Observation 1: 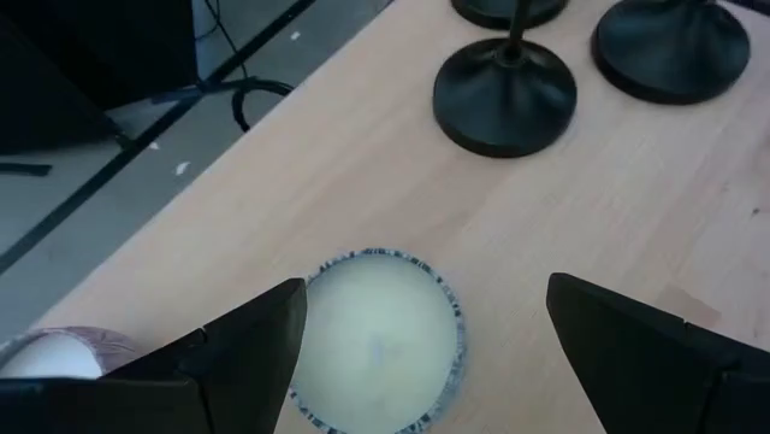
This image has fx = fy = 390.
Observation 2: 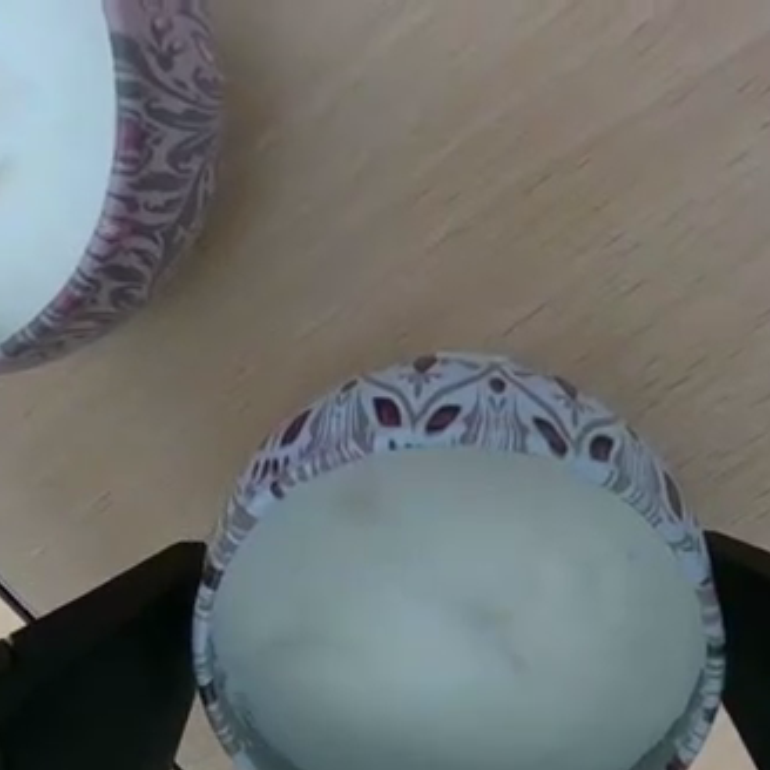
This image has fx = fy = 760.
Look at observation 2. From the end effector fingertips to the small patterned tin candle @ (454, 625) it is 2 cm.
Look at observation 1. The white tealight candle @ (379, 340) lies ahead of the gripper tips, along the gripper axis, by 1 cm.
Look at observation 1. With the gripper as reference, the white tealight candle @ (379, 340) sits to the left.
